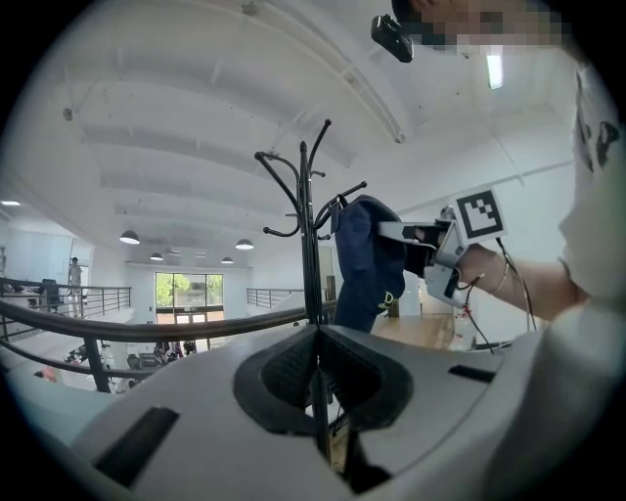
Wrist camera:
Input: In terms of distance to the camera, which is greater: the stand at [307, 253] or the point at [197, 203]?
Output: The point at [197, 203]
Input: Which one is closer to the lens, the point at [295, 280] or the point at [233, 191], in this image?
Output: The point at [233, 191]
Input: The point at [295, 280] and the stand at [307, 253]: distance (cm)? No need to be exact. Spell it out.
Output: Four hundred twenty-one centimetres
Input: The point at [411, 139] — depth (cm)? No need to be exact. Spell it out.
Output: One hundred ninety-seven centimetres
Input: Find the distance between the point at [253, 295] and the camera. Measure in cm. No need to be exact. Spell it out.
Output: Six hundred seven centimetres
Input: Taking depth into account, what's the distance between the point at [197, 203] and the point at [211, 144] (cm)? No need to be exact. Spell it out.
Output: Two hundred eight centimetres
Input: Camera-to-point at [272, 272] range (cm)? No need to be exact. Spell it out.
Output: Five hundred forty-eight centimetres
